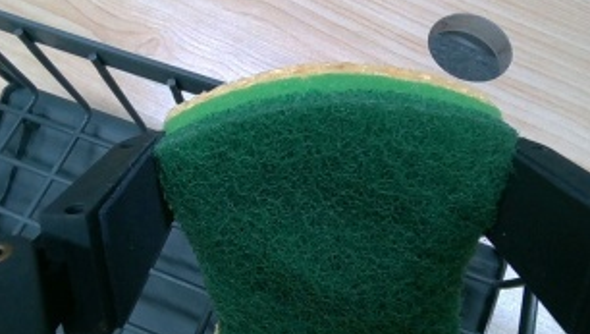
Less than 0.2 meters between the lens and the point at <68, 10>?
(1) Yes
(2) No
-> (2) No
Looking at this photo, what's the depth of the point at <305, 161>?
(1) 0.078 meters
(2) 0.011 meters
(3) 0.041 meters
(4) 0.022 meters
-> (1) 0.078 meters
